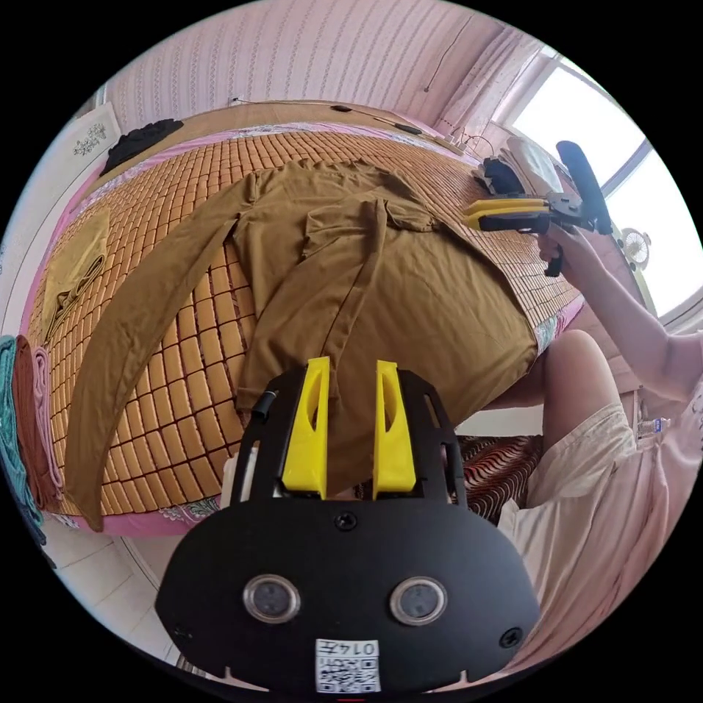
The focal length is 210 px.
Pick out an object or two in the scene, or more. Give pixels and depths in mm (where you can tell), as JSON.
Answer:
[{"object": "brown long sleeve", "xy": [411, 293], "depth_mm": 254}, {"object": "bed", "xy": [191, 395], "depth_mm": 160}, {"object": "yellowish garment", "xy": [75, 271]}]

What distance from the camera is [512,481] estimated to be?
224 millimetres

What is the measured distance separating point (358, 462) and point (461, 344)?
0.627 feet

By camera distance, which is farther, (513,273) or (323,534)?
(513,273)

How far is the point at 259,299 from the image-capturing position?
205 mm

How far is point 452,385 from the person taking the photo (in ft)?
0.75

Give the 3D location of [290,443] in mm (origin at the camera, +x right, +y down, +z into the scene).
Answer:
(-23, 34, 70)

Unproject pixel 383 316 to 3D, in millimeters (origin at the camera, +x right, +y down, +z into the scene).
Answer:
(36, -40, 233)

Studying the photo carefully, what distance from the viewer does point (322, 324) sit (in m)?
0.21

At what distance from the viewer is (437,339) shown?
0.789ft

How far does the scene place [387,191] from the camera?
34.8cm

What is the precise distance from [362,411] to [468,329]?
187mm

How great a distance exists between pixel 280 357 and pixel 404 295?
0.16m

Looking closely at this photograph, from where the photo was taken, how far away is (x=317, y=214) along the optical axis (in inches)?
10.61

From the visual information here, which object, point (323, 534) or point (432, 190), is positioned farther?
point (432, 190)

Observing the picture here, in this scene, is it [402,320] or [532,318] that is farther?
[532,318]

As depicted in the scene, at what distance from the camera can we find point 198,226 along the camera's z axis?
222 millimetres

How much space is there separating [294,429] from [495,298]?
0.38 meters
